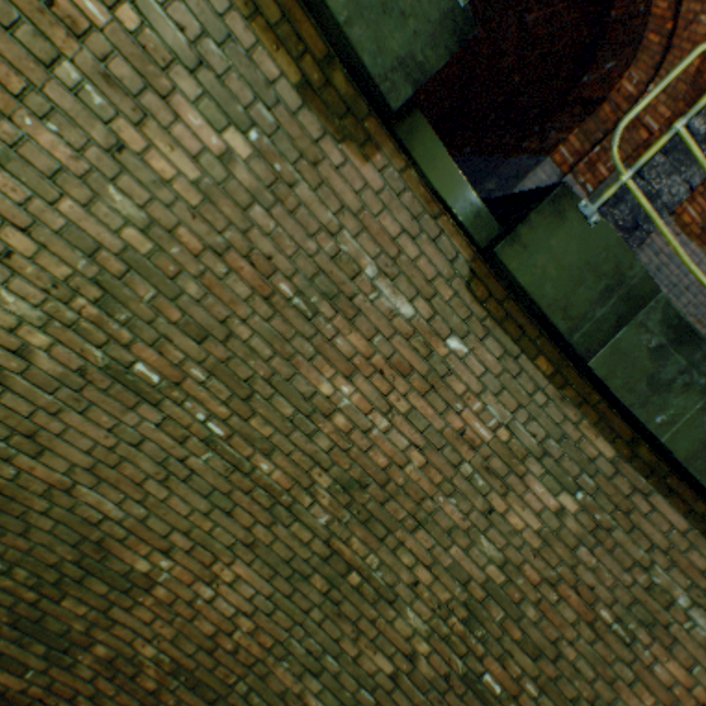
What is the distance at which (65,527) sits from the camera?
12.6 ft

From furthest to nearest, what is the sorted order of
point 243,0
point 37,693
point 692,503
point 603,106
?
point 603,106, point 37,693, point 692,503, point 243,0

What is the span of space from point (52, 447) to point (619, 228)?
6209mm

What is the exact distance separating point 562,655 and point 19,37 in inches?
177

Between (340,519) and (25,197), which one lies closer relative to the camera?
(25,197)

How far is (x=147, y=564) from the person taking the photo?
3985mm

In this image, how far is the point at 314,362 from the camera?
3877mm

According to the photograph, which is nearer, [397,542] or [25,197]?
[25,197]

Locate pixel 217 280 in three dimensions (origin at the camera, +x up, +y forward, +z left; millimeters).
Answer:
(389, 3589, 737)

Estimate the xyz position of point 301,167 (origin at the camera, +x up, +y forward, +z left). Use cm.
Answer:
(101, 351, 26)

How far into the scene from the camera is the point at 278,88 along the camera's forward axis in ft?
10.9

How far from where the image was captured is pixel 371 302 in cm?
385

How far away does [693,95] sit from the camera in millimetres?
7002

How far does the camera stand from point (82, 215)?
10.6ft

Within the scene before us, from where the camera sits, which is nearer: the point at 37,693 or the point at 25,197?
the point at 25,197

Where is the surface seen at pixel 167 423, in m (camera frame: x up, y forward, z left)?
(-0.45, 3.80, 1.10)

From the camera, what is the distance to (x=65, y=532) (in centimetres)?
385

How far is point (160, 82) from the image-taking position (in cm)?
310

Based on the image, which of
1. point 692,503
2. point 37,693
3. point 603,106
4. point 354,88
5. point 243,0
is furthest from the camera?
point 603,106

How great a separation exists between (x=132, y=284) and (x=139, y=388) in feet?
2.01

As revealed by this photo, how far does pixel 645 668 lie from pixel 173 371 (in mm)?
3624

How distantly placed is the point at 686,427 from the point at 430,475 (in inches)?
68.7

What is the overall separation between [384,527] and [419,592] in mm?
533
